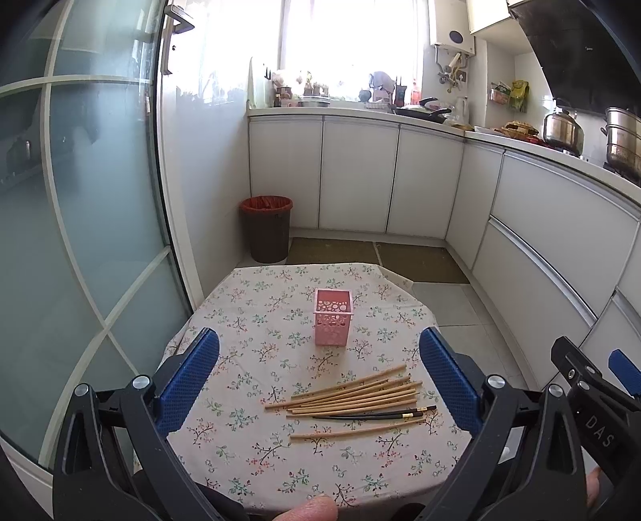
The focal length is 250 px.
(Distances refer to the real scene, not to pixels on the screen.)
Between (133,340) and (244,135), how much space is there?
1.12 m

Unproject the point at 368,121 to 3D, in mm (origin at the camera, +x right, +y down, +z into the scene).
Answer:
(248, -732, 1119)

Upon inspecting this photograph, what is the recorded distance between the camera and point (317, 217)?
4.683 feet

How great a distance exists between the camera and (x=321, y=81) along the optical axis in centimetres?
149.2

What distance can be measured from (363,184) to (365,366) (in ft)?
3.49

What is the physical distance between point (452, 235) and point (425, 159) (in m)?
0.48

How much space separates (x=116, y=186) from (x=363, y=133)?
1.17 meters

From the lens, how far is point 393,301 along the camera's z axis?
2.132ft

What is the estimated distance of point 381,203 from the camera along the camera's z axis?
4.450 feet

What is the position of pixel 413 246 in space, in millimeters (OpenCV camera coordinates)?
(590, -100, 1499)

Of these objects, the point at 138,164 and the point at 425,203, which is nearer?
the point at 138,164

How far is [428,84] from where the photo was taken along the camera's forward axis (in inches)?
54.22

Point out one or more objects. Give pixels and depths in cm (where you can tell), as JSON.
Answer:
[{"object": "brown bin", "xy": [267, 229], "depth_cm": 116.4}, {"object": "floral tablecloth", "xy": [256, 320], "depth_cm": 57.0}, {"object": "frosted glass door", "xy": [80, 200]}, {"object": "pink perforated holder", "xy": [332, 323], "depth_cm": 47.8}]

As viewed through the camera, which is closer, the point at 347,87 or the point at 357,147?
the point at 357,147

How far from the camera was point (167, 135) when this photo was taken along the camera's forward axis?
1.291ft

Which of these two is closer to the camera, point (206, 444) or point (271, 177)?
point (206, 444)

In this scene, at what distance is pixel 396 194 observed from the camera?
1.32 meters

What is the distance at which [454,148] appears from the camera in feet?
3.74
